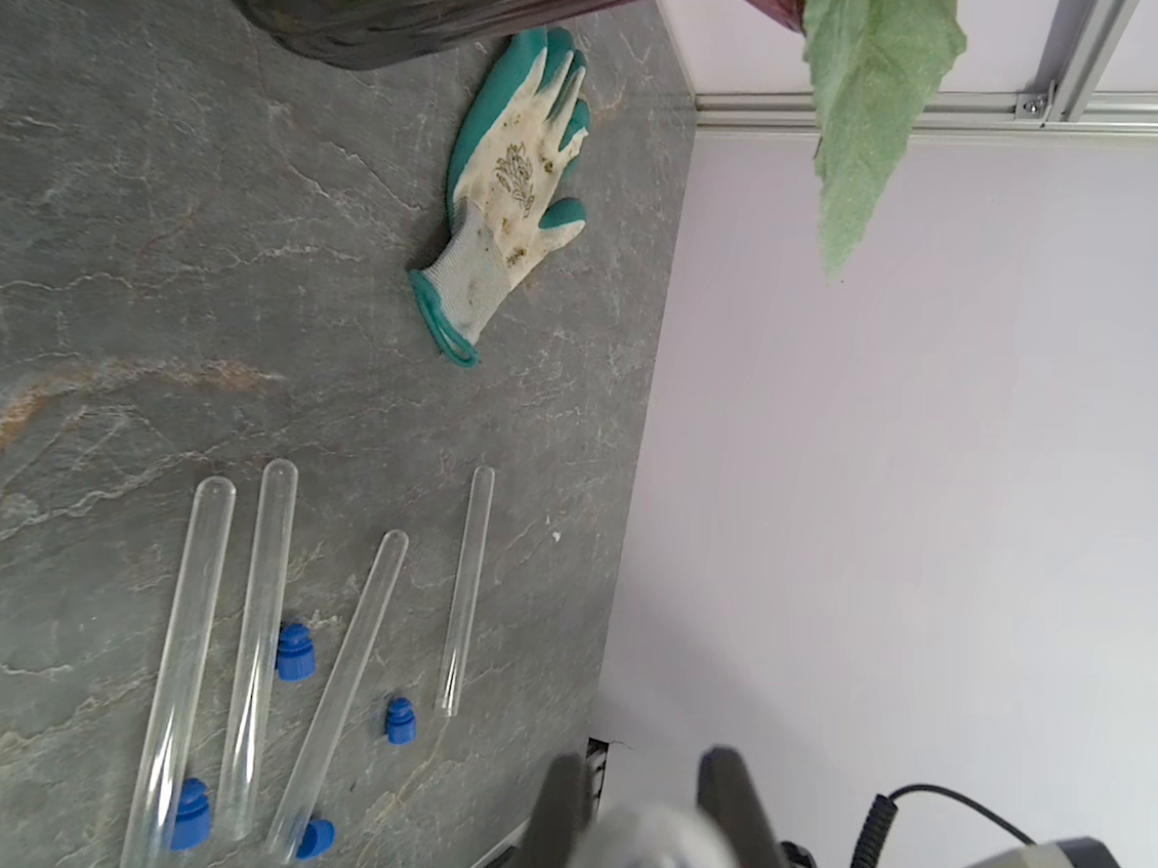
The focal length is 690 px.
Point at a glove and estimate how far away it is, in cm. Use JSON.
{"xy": [520, 139], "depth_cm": 41.9}
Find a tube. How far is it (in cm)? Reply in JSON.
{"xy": [164, 750], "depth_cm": 26.3}
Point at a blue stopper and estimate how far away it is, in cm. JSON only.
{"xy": [192, 810], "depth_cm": 26.8}
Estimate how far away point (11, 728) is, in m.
0.22
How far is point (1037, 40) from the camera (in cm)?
64.9
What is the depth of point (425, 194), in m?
0.37
